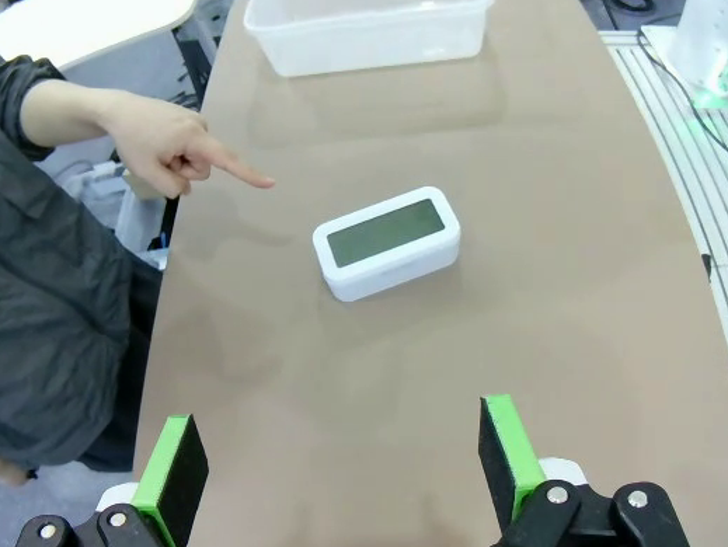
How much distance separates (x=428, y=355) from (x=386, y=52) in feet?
1.342

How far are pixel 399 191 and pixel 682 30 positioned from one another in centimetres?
65.2

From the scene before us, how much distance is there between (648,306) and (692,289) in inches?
2.31

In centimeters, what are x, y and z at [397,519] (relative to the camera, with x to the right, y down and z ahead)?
(3.1, 20.8, 39.8)

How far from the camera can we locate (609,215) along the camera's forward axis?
0.507 meters

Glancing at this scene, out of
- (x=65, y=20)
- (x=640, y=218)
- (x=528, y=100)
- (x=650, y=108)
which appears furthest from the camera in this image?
(x=65, y=20)

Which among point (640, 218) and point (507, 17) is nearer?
point (640, 218)

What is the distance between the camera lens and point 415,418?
1.441ft

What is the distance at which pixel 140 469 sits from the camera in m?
0.448

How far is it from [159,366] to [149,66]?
2.493 metres

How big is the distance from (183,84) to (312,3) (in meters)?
1.821

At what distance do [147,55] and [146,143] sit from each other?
2578 mm

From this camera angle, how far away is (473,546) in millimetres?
377

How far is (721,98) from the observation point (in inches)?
28.18

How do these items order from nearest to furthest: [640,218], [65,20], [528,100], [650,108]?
[640,218] → [528,100] → [650,108] → [65,20]

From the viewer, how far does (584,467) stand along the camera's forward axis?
15.45 inches

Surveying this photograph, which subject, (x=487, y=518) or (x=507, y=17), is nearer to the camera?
(x=487, y=518)

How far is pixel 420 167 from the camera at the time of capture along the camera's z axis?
57.5 centimetres

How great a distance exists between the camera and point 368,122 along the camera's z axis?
0.621 meters

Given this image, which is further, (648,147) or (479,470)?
(648,147)

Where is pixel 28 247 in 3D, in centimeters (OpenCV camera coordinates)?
(-38.6, -3.1, 50.0)

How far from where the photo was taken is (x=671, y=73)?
2.487 feet

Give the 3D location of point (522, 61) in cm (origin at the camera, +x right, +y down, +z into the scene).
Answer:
(22.1, -29.1, 63.9)
